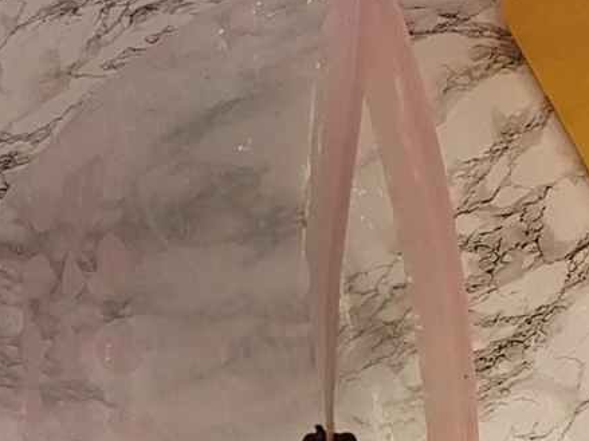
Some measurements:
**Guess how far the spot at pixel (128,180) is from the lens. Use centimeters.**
The camera is 30.7 cm from the spot at pixel (128,180).

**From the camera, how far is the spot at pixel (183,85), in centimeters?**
Looks like 31.8 cm.

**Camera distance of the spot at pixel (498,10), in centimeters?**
Its depth is about 31.5 cm.

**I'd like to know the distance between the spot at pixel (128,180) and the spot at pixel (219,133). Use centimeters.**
~7.3 cm

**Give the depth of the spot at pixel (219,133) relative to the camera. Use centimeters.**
Estimated at 30.8 cm.

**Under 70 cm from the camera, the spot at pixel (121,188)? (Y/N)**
Y

